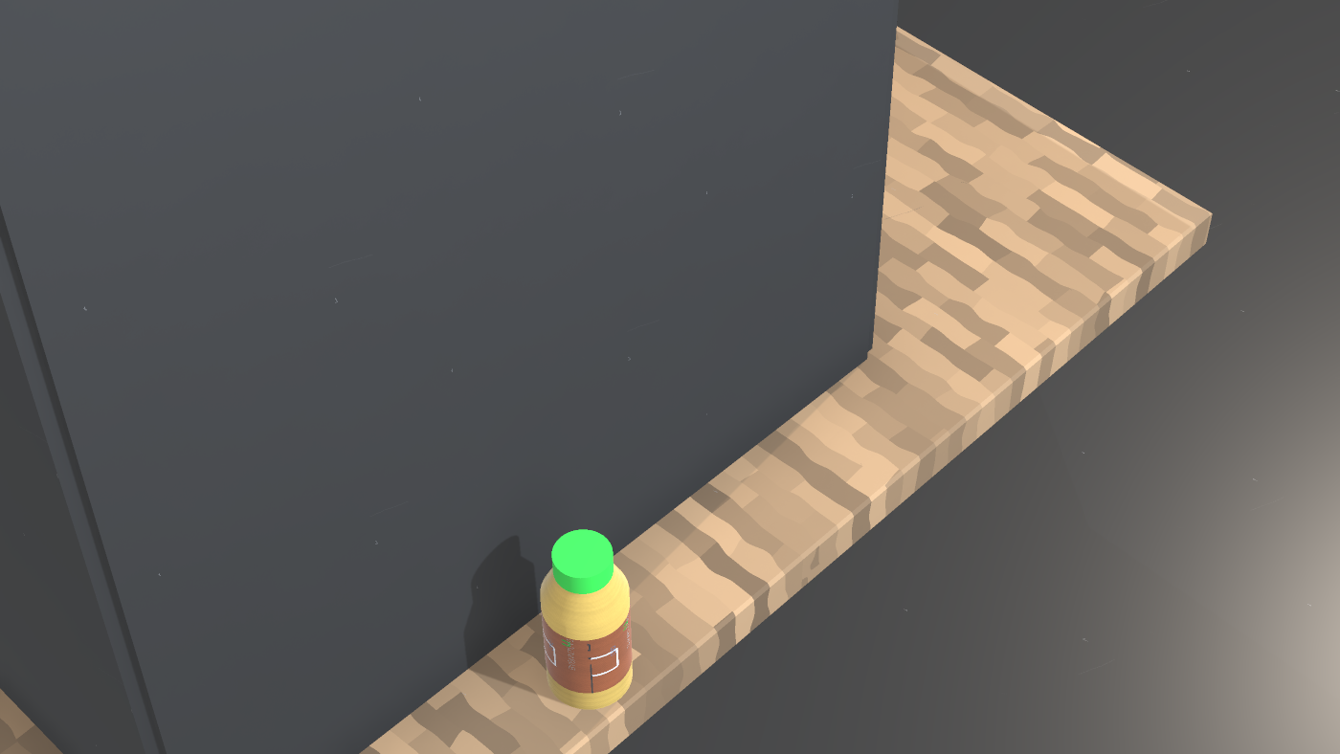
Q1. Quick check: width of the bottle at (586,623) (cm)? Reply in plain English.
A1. For the bottle at (586,623), the width is 4.4 cm.

